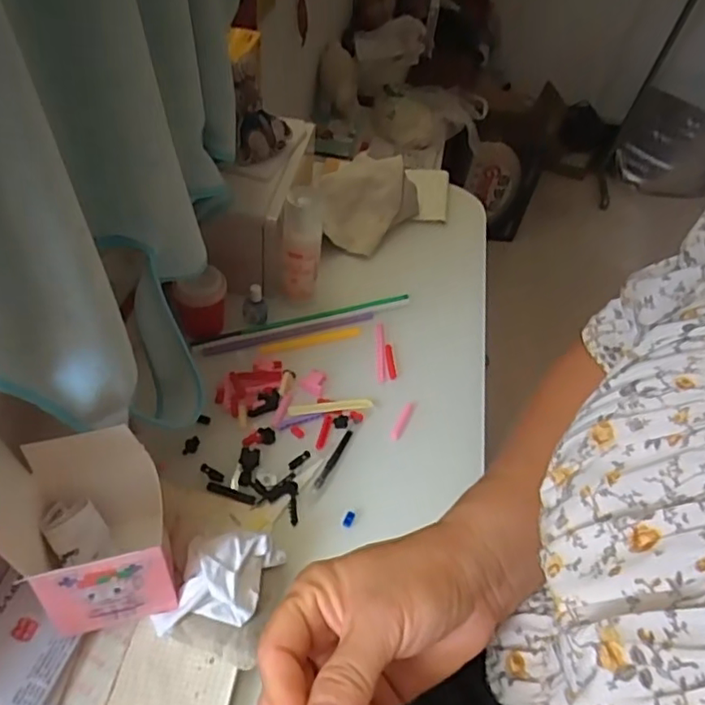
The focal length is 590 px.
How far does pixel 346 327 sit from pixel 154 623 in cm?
39.4

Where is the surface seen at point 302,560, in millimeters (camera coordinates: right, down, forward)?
(-45, 183, 522)

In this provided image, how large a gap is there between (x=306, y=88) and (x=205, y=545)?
1.325 m

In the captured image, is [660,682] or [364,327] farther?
[364,327]

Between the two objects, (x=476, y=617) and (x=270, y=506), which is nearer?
(x=476, y=617)

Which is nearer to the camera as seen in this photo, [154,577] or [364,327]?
[154,577]

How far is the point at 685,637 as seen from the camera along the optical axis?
191 mm

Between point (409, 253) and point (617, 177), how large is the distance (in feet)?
6.947

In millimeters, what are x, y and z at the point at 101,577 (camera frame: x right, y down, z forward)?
(-177, 159, 405)

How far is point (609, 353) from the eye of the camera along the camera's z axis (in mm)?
371

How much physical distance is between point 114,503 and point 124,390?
0.109 meters

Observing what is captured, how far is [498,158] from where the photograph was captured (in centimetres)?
204.4

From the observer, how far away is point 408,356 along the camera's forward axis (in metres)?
0.707

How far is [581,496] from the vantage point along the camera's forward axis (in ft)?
0.801

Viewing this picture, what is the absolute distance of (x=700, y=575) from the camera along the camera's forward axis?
19.8 cm

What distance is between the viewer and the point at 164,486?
21.65 inches

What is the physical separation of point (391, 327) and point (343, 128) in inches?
39.95

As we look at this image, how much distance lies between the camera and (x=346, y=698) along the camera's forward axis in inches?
9.13

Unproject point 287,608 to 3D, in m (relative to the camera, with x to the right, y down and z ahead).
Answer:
(-0.030, 0.114, 0.263)

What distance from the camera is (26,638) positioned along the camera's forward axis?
439mm

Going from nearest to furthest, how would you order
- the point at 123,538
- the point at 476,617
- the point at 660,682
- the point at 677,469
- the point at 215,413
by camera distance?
the point at 660,682 → the point at 677,469 → the point at 476,617 → the point at 123,538 → the point at 215,413

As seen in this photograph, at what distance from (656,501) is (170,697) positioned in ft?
1.246

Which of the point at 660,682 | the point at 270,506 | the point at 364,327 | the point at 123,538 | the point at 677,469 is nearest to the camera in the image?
the point at 660,682
